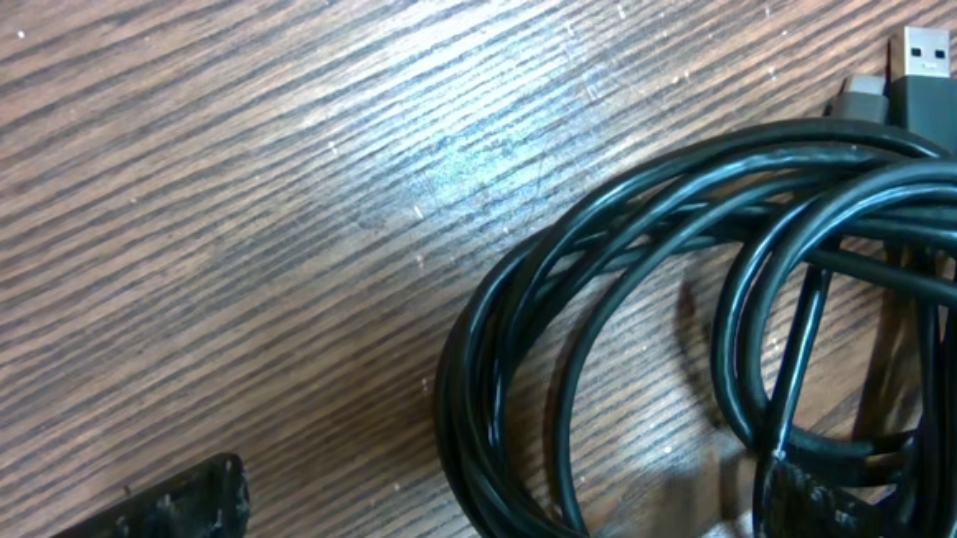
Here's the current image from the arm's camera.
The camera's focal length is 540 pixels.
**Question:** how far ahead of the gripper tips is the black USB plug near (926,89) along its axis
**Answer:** 60 millimeters

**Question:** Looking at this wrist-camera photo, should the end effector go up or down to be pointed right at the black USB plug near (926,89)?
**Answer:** Up

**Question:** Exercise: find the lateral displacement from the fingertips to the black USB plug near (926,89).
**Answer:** Right: 96 millimeters

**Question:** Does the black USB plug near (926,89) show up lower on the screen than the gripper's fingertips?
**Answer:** No

